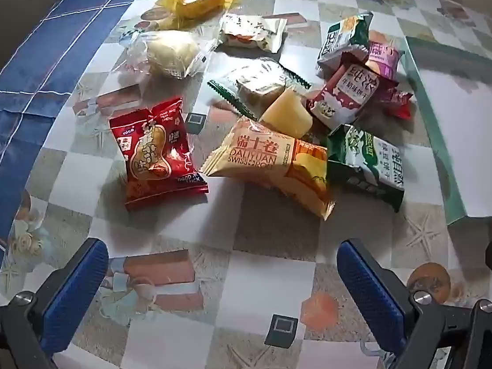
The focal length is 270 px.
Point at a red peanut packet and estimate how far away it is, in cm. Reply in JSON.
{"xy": [152, 139], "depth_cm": 21.1}
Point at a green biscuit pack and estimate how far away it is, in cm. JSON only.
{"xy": [363, 161], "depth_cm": 18.2}
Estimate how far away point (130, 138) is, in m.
0.221
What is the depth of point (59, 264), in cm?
21.3
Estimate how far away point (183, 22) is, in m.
0.351
